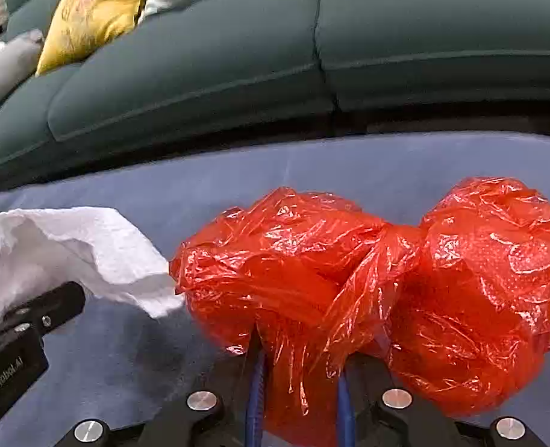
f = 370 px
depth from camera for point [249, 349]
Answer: It's roughly 9.8 cm from the lens.
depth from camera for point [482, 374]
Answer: It's roughly 8.8 cm from the lens.
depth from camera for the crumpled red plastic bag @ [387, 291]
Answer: It's roughly 9.4 cm from the lens.
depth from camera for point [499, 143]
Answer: It's roughly 22.0 cm from the lens.
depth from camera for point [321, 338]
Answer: It's roughly 9.6 cm from the lens.
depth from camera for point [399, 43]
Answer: It's roughly 57.1 cm from the lens.
